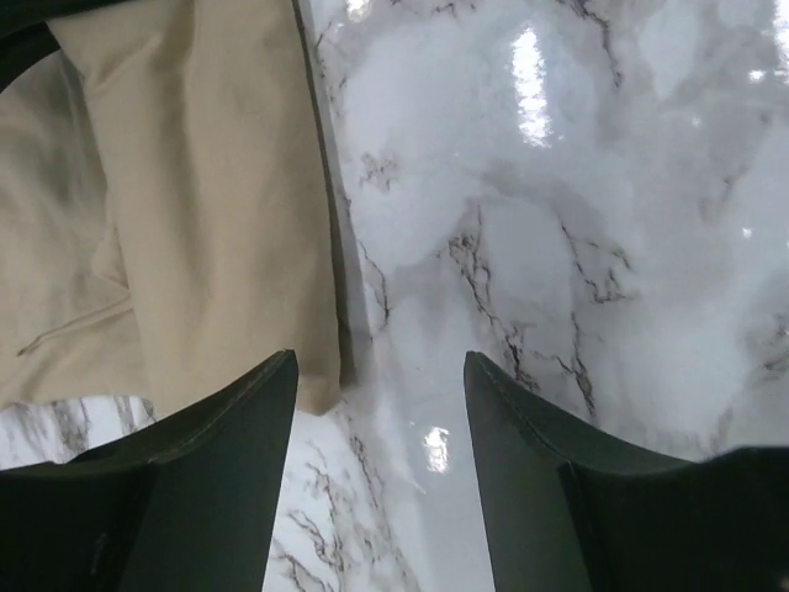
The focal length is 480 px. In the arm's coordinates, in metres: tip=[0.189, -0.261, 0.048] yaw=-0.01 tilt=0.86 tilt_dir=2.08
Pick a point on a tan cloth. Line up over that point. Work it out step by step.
Tan cloth: at (154, 295)
Going straight down, the gripper lands at: (427, 340)
Gap right in the image ≈ -0.103 m
Gap up in the image ≈ 0.015 m
Image right, in the arm's axes = (cos(yaw), sin(yaw)) = (cos(-0.01), sin(-0.01)) = (1.000, -0.010)
Image up, in the arm's axes = (-sin(yaw), cos(yaw)) = (0.010, 1.000)
Move = gap right * image right + gap up * image up = -0.103 * (1.000, -0.010) + 0.015 * (0.010, 1.000) = (-0.103, 0.016) m
Target = tip + move = (0.189, -0.261) + (-0.103, 0.016) = (0.086, -0.245) m
Distance to move = sqrt((-0.103)^2 + 0.016^2) = 0.104 m
Already lined up (within 0.02 m)? 0.104 >= 0.02, so no
